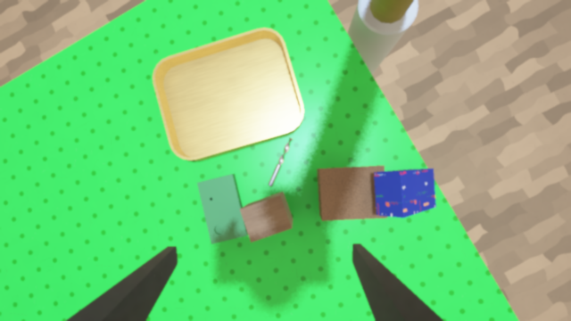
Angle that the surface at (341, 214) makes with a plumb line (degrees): 90
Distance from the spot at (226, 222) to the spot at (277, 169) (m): 0.11
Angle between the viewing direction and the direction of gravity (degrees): 3
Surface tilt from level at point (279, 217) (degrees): 0
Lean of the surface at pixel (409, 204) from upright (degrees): 47
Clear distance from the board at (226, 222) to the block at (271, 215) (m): 0.01
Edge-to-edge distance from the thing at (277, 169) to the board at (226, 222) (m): 0.05
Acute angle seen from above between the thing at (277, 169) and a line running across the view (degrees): 66
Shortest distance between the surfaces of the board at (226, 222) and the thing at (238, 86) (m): 0.03
